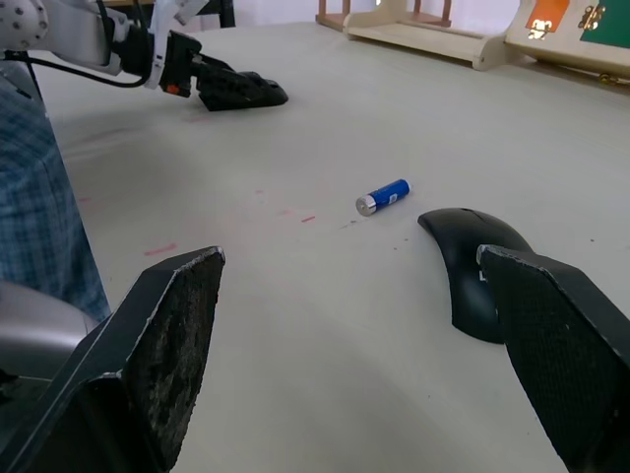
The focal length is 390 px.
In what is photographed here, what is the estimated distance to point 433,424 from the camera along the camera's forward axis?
0.154 metres

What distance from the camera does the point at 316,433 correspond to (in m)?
0.152

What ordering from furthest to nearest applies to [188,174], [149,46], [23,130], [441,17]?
1. [441,17]
2. [23,130]
3. [149,46]
4. [188,174]

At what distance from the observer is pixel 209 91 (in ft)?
1.404

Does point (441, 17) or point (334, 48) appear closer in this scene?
point (334, 48)

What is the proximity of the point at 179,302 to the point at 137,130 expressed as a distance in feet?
1.256

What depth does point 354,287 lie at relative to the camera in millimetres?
223

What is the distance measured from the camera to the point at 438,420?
15.6 cm

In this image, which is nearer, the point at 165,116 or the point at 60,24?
the point at 60,24

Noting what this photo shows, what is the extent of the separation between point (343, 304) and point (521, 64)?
64.1 cm

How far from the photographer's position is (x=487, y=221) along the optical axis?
24.4cm

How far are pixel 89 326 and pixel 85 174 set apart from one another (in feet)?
0.767

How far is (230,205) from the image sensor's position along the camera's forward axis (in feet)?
0.953

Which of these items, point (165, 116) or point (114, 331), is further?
point (165, 116)

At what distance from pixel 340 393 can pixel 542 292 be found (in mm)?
115

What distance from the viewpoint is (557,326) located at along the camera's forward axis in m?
0.070

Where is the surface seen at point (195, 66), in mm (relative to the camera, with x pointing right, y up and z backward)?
(-129, 173, -409)

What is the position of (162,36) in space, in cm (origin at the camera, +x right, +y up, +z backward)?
(-15.3, 19.1, -38.2)

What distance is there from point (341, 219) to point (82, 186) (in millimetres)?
212

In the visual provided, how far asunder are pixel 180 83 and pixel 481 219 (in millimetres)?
339

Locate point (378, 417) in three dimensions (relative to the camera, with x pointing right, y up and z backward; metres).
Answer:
(0.026, -0.078, -0.158)

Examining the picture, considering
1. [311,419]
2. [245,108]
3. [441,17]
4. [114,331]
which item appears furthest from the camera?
[441,17]

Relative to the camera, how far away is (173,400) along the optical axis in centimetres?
6.8
